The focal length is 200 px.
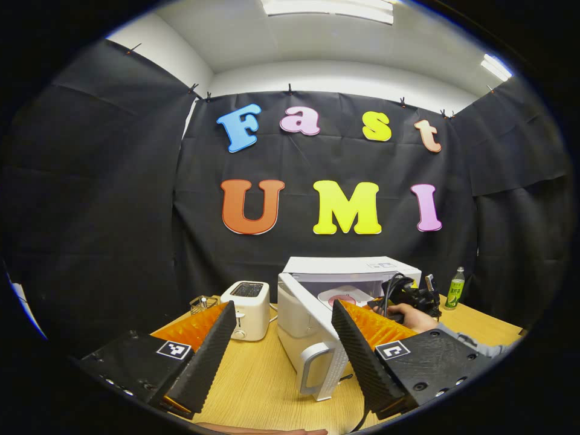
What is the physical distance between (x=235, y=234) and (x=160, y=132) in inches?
26.07

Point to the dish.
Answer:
(341, 296)

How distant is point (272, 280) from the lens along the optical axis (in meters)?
0.799

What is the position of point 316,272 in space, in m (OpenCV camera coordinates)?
(0.065, 0.156, 0.459)

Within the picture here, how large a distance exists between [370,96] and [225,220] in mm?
1227

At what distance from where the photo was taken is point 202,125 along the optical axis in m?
0.871

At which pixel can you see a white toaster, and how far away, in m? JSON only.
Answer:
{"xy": [251, 302], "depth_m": 0.419}

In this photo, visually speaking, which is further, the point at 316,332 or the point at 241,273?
the point at 241,273

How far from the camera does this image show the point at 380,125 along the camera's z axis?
90.5 cm

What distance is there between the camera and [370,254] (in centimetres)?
81.2

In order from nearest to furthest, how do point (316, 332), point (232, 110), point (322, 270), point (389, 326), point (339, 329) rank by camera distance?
point (389, 326) < point (339, 329) < point (316, 332) < point (322, 270) < point (232, 110)

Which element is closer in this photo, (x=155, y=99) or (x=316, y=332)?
(x=316, y=332)

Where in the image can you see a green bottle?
(455, 289)

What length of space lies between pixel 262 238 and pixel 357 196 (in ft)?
1.614

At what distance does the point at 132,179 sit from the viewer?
558 millimetres

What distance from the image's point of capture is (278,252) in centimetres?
82.5

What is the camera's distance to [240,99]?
921mm

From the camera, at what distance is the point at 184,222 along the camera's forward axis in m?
0.790

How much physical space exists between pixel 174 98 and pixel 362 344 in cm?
118.7

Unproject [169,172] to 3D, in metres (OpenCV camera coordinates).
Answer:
(-0.556, -0.238, 0.746)

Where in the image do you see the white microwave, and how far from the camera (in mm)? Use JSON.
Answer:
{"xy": [353, 269], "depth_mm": 493}
